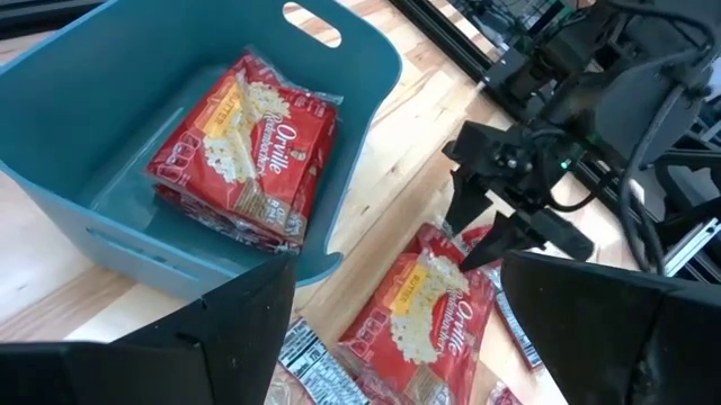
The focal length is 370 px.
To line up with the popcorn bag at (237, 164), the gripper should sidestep left.
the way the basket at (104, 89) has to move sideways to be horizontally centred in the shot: right.
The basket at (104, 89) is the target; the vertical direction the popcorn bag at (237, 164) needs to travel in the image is up.
